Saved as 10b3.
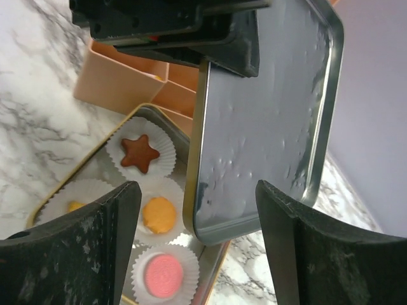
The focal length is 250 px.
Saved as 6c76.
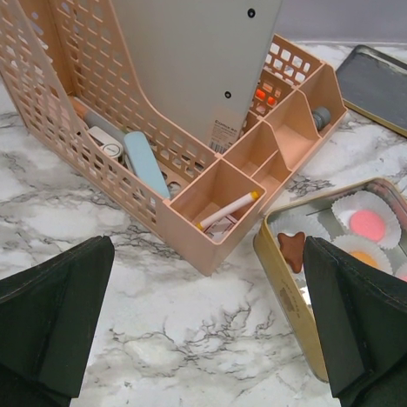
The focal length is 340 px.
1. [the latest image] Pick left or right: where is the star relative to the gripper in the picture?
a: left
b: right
b
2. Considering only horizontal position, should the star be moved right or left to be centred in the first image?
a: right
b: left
a
